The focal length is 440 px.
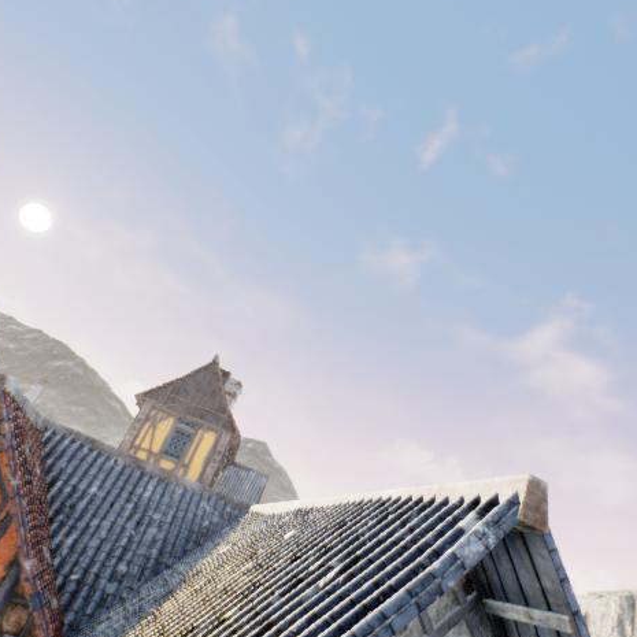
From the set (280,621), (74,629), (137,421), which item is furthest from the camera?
(137,421)

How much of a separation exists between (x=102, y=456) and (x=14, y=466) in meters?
3.33

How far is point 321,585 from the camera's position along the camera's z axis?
3007 mm

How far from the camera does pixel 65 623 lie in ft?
19.0

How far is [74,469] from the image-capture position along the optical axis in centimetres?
799

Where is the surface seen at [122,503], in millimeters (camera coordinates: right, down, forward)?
(-3670, 3510, 7891)

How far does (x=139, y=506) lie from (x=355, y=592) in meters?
6.86

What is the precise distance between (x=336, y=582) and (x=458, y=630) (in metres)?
1.10

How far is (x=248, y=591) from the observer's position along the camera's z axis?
3.65m

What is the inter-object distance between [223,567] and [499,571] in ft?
11.1

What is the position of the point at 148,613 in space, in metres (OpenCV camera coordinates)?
(-2.03, 3.54, 4.92)

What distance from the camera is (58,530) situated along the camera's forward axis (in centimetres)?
690

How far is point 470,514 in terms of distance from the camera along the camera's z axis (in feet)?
9.51

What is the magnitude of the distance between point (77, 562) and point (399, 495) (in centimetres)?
567

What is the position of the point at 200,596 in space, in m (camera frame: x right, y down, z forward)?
(-1.25, 2.98, 4.41)

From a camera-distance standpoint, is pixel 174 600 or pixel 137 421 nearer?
pixel 174 600

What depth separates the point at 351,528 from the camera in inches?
157

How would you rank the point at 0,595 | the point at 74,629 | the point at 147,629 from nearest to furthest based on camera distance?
the point at 147,629, the point at 0,595, the point at 74,629

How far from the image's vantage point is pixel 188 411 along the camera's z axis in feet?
63.5

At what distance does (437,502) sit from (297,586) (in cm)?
128

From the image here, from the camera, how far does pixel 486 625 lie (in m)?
3.25

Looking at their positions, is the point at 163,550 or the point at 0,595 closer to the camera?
the point at 0,595

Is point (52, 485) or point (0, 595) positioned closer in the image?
point (0, 595)
